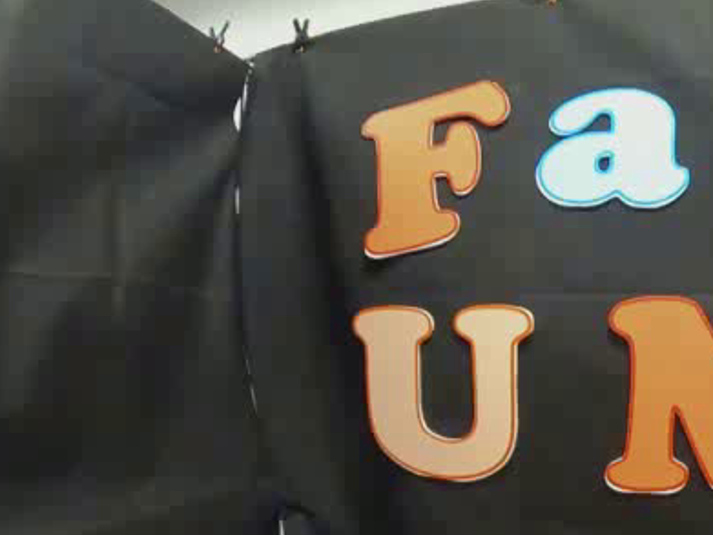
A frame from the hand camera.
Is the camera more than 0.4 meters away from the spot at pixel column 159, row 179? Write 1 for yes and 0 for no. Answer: 1
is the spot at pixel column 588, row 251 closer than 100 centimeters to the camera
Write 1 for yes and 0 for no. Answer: 1
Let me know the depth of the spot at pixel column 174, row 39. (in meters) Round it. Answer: Roughly 1.04 meters.
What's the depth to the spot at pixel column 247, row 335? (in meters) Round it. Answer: I'd say 1.11 meters.
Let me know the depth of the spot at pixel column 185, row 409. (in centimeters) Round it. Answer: Maybe 93 centimeters.
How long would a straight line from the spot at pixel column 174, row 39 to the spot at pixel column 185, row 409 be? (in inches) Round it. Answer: Looks like 30 inches.
